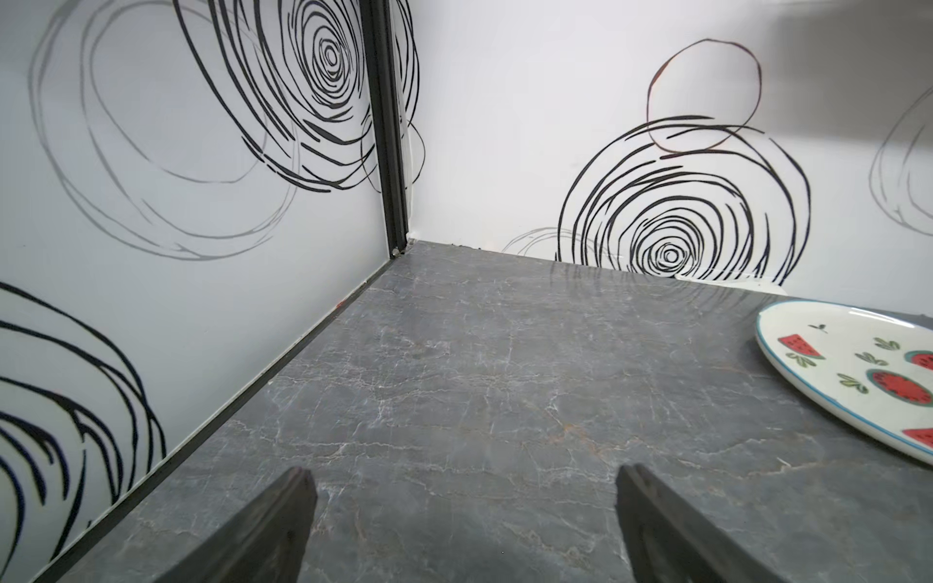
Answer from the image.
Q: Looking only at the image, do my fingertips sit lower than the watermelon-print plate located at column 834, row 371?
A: yes
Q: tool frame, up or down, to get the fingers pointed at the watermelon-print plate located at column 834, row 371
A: down
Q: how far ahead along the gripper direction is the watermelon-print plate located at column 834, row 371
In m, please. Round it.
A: 0.17 meters
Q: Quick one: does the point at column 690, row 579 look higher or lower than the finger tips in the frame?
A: lower
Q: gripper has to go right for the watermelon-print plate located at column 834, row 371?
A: yes
